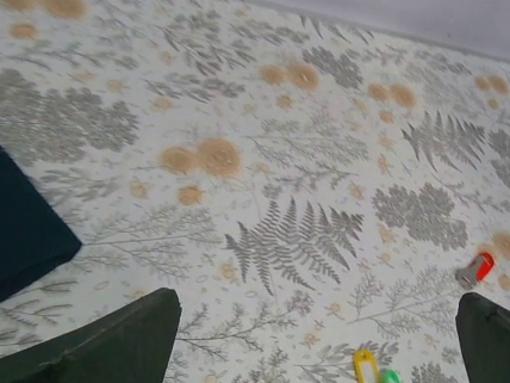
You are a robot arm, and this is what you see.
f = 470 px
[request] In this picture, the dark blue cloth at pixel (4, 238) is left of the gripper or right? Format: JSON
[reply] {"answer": "left"}
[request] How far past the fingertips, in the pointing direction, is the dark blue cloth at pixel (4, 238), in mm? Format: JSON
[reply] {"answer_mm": 131}
